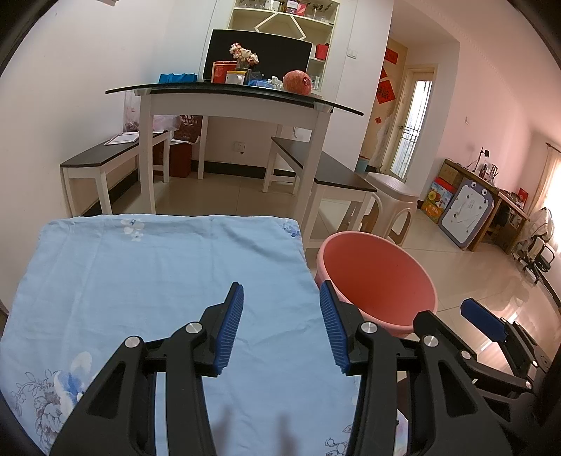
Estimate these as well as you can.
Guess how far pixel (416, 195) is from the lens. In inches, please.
approx. 39.7in
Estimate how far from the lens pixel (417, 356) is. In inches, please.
approx. 2.4in
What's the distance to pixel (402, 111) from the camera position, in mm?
approx. 2600mm
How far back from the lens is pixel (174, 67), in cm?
approx. 123.0cm
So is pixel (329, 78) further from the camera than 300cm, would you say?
no
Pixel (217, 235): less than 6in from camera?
no
